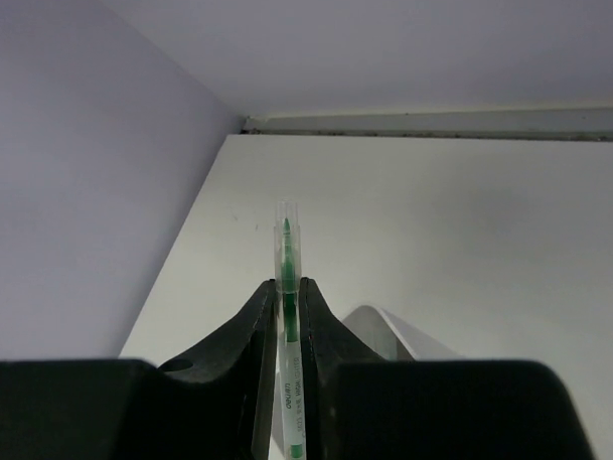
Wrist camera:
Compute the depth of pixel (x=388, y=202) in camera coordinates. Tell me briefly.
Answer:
Along the camera's viewing axis, pixel (x=388, y=202) is 39.0 centimeters out.
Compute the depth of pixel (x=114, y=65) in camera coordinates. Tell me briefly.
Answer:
Along the camera's viewing axis, pixel (x=114, y=65) is 54.6 centimeters out.
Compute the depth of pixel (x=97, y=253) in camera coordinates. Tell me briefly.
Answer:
Along the camera's viewing axis, pixel (x=97, y=253) is 57.8 centimeters out.
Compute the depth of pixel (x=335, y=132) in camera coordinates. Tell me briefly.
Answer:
Along the camera's viewing axis, pixel (x=335, y=132) is 50.4 centimeters out.
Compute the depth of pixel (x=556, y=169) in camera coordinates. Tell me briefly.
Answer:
Along the camera's viewing axis, pixel (x=556, y=169) is 30.1 centimeters out.
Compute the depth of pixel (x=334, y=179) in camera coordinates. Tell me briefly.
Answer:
Along the camera's viewing axis, pixel (x=334, y=179) is 45.2 centimeters out.
